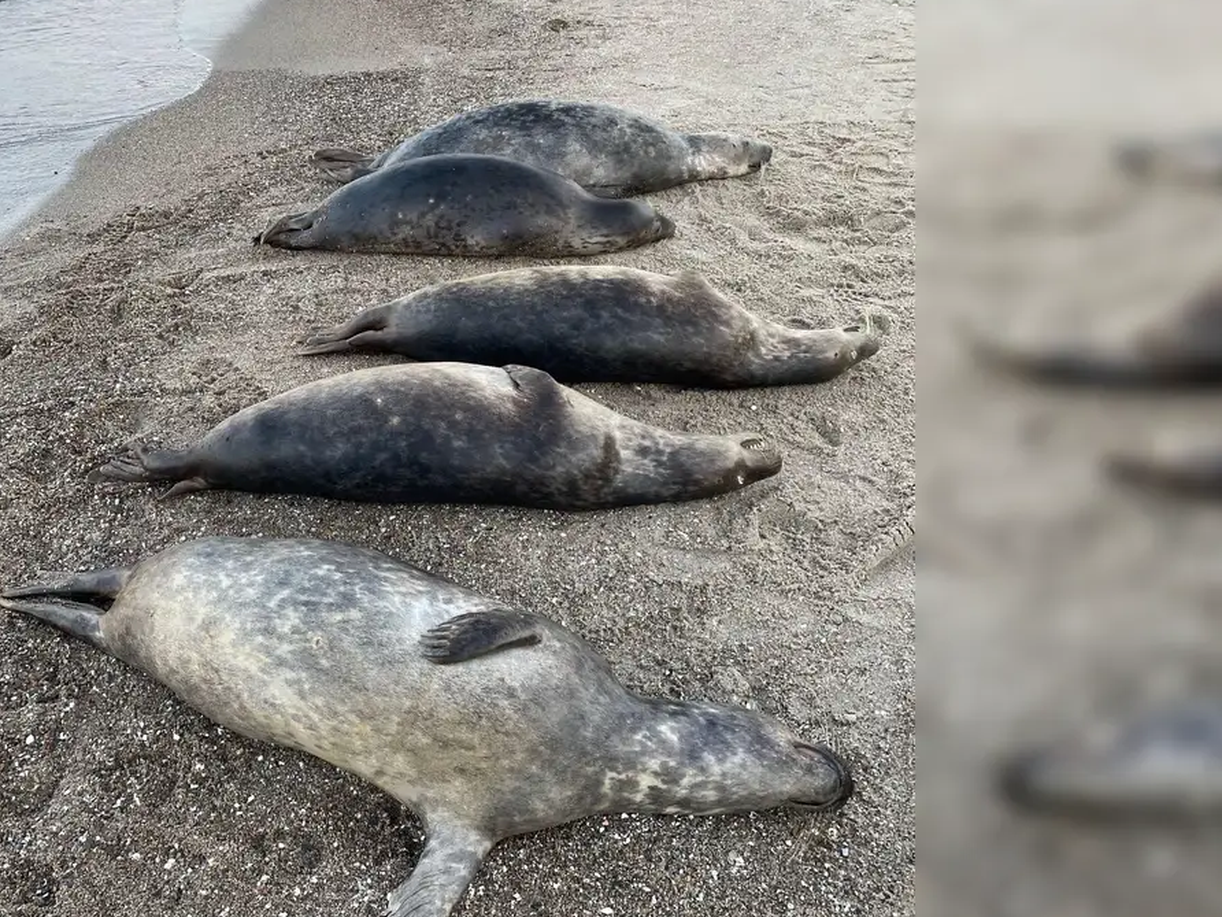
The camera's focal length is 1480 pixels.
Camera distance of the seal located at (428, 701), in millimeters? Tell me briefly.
Seen from the camera, the seal located at (428, 701) lies at a depth of 2529 millimeters.
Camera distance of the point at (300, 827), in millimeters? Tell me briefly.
Seen from the camera, the point at (300, 827) lies at a depth of 2590 millimeters.
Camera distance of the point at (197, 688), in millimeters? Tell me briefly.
Seen from the camera, the point at (197, 688) lies at a depth of 2731 millimeters.
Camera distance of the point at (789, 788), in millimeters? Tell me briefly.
Seen from the camera, the point at (789, 788) lies at a depth of 2565 millimeters.
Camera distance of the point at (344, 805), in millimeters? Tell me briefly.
Seen from the camera, the point at (344, 805) lies at a depth of 2631 millimeters.
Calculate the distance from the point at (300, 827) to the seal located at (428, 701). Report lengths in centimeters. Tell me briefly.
The Euclidean distance from the point at (300, 827) to the seal located at (428, 701) measures 32.6 centimeters.
